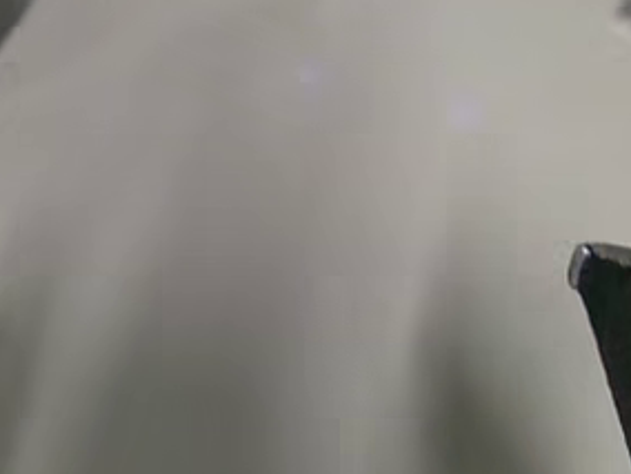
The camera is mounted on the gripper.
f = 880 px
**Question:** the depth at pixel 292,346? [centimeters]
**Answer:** 15.5 centimeters

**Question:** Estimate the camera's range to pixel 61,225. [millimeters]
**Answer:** 167 millimeters

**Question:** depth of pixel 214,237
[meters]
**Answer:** 0.168 meters

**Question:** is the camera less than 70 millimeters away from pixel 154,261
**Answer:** no

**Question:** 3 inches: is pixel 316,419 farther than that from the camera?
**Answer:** yes

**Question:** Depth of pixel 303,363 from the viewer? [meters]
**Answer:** 0.153 meters

